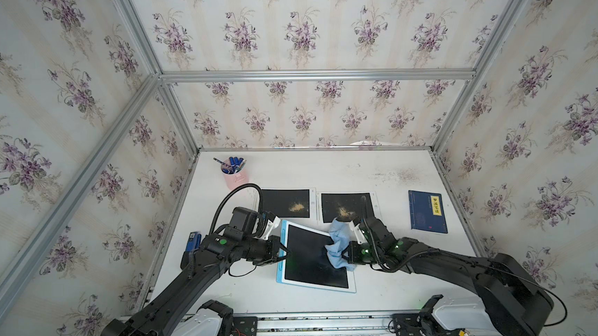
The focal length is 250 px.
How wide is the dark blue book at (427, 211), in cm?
13.8
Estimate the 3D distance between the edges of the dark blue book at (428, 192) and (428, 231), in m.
0.175
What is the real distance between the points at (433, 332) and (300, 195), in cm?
62.3
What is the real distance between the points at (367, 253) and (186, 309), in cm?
48.2
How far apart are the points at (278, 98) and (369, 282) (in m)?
0.797
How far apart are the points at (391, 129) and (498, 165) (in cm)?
46.3
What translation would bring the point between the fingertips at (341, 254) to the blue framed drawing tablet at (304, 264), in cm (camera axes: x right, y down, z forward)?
-12.8, 8.6, 14.8
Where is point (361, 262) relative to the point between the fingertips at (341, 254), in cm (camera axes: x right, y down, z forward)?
5.0, -0.4, -8.9
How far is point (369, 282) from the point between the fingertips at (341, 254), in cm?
12.7
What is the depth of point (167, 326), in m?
0.427
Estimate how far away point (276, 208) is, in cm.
101.9
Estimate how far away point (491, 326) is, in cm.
49.0
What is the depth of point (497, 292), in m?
0.429
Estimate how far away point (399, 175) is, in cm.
113.7
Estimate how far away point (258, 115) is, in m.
1.142
